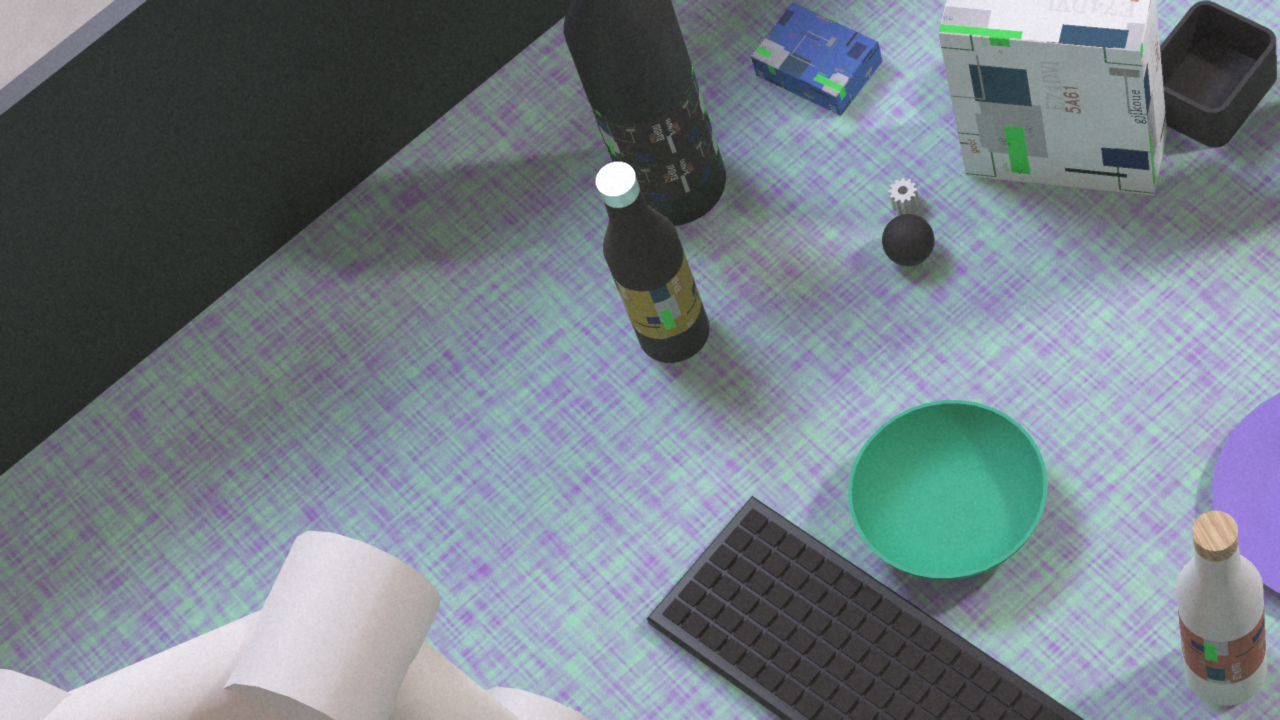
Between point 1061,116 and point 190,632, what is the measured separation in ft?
2.652

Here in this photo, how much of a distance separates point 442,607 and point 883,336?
16.36 inches

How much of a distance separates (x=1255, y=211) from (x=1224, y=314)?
3.87 inches

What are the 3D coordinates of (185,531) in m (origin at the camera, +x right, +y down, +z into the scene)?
(-0.373, 0.141, 2.401)

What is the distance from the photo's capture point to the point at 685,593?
7.419 feet

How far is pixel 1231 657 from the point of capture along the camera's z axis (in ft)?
6.797

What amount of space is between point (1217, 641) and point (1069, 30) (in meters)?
0.486

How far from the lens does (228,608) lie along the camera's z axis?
92.78 inches

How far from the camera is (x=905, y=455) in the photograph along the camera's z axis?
7.493ft

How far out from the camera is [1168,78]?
2.420 meters

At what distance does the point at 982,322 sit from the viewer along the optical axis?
2346mm

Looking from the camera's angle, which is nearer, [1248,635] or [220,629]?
[220,629]

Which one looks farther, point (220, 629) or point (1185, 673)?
point (1185, 673)

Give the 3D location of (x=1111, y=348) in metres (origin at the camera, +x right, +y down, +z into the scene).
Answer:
(0.373, -0.009, 2.311)

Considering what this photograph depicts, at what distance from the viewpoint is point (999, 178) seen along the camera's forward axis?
2.408m

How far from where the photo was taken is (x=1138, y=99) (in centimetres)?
225.6

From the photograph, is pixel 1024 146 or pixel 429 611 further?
pixel 1024 146
